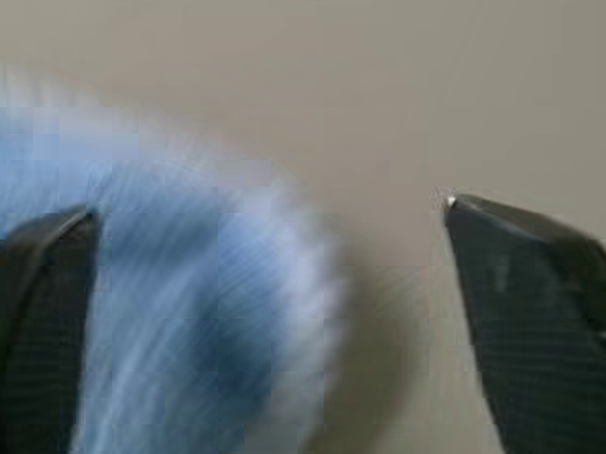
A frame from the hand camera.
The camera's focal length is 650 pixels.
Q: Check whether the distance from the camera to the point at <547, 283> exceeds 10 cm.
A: no
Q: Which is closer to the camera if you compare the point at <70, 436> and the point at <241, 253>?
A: point at <70, 436>
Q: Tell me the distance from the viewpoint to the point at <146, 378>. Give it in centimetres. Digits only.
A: 11
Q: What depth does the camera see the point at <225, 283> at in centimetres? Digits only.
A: 11
